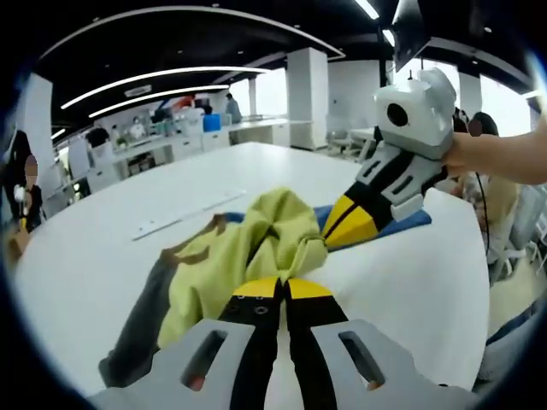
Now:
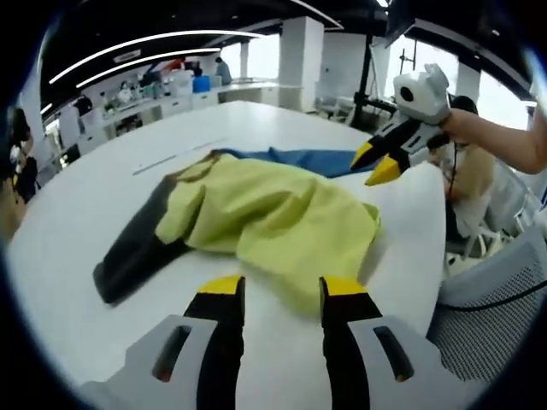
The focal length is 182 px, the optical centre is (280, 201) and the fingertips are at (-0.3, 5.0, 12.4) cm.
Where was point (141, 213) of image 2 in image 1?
[139, 308]
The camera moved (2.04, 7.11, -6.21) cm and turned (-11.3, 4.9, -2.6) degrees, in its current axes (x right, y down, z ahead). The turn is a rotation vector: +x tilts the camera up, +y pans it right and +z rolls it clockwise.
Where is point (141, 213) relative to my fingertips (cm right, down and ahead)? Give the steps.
In image 1: (139, 308)
Lens distortion: too large to triangulate
Estimated depth ≈ 20.8 cm
Right of the camera ≈ -20.4 cm
Down from the camera ≈ 1.8 cm
Offset = (right, down, depth) - fingertips = (-20.4, 1.8, 20.8) - (-0.3, 5.0, 12.4) = (-20.1, -3.2, 8.4) cm
Between the fingers? no
